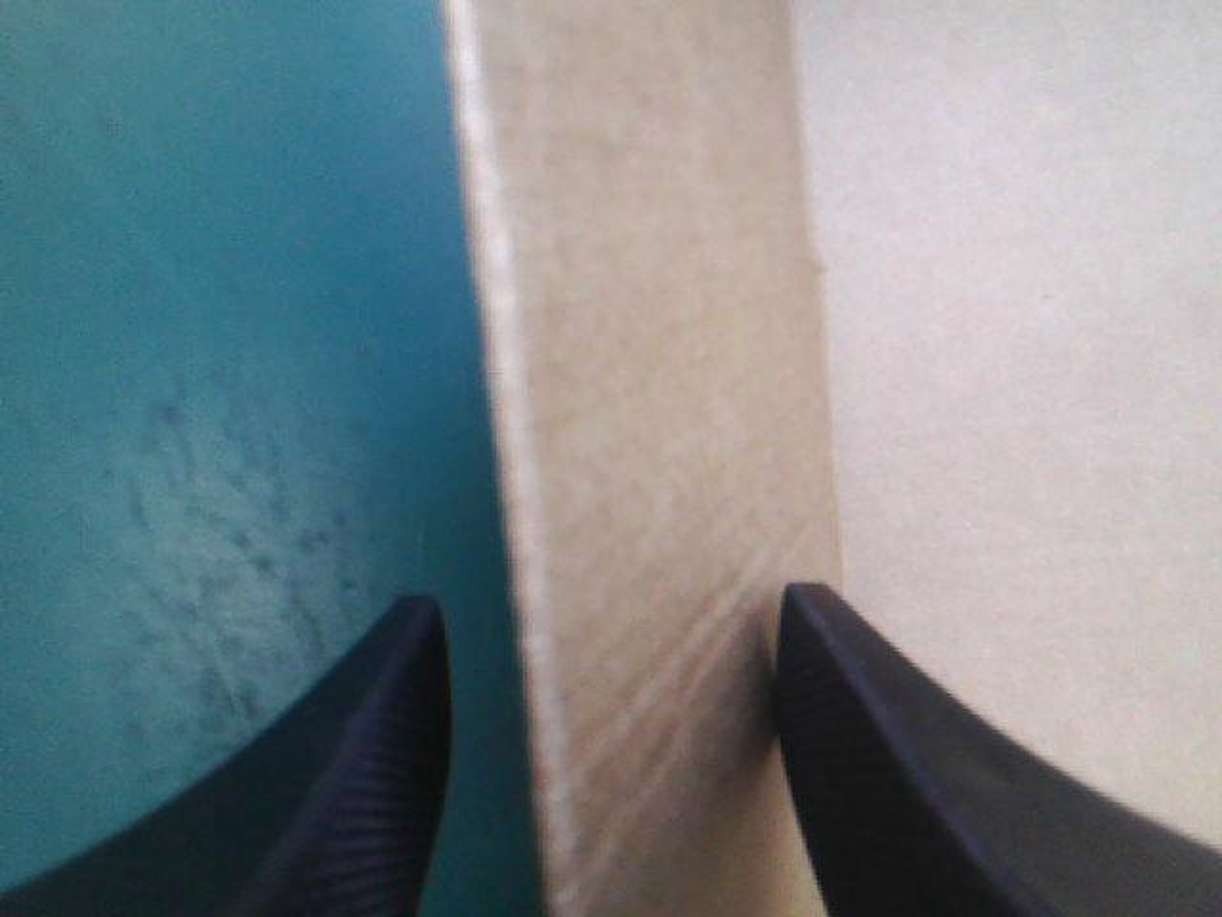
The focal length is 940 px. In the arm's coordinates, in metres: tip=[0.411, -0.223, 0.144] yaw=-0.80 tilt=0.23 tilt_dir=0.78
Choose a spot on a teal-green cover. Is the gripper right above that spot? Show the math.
Teal-green cover: pixel (249, 440)
Spot straight below the gripper: (611, 532)
Offset right in the picture ≈ -0.070 m
Offset up in the picture ≈ 0.019 m
Picture right, in the arm's axes = (cos(yaw), sin(yaw)) = (cos(-0.80), sin(-0.80)) = (0.697, -0.717)
Picture up, in the arm's axes = (-sin(yaw), cos(yaw)) = (0.717, 0.697)
Move = offset right · picture right + offset up · picture up = -0.070 · (0.697, -0.717) + 0.019 · (0.717, 0.697) = (-0.035, 0.063) m
New position = tip + move = (0.411, -0.223) + (-0.035, 0.063) = (0.376, -0.160) m
Length of the move = √((-0.035)² + 0.063²) = 0.072 m
Lined up (within 0.02 m)? 0.072 ≥ 0.02, so no
